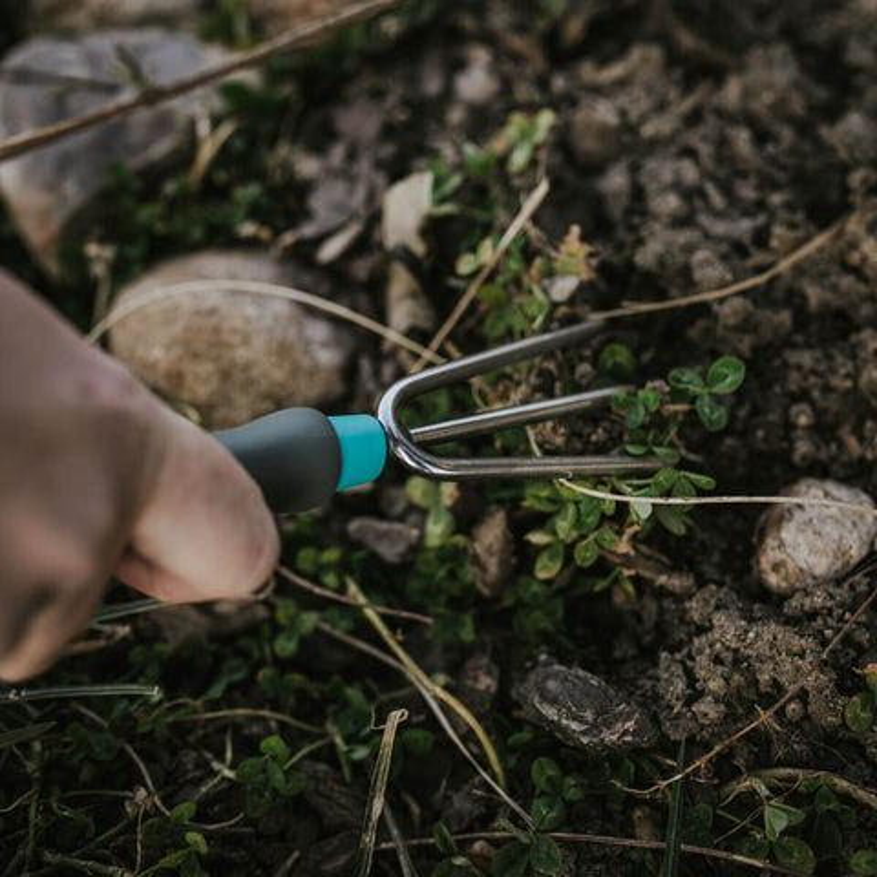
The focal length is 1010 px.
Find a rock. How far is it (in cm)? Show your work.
Pixel: (231, 340)
Endpoints: (112, 313), (344, 366)
Apparent span = sqrt((344 - 112)^2 + (366 - 313)^2) = 238 px
Actual span ≈ 11.6 cm
Distance from the camera = focal length * actual span / apparent span = 1010 * 11.6 / 238 = 49.2 cm
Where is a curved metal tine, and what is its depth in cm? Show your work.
Pixel: (507, 463)
Endpoints: (379, 412), (656, 463)
Apparent span = sqrt((656 - 379)^2 + (463 - 412)^2) = 282 px
Actual span ≈ 10.8 cm
Distance from the camera = focal length * actual span / apparent span = 1010 * 10.8 / 282 = 38.7 cm
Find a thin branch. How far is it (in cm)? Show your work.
Pixel: (258, 291)
Endpoints: (101, 320), (441, 357)
Apparent span = sqrt((441 - 101)^2 + (357 - 320)^2) = 342 px
Actual span ≈ 16.9 cm
Distance from the camera = focal length * actual span / apparent span = 1010 * 16.9 / 342 = 49.9 cm
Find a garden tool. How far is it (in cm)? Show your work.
Pixel: (366, 441)
Endpoints: (238, 459), (625, 390)
Apparent span = sqrt((625 - 238)^2 + (459 - 390)^2) = 393 px
Actual span ≈ 13.2 cm
Distance from the camera = focal length * actual span / apparent span = 1010 * 13.2 / 393 = 33.9 cm
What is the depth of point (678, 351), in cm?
45.2
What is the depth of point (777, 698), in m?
0.382
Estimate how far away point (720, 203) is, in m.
0.481
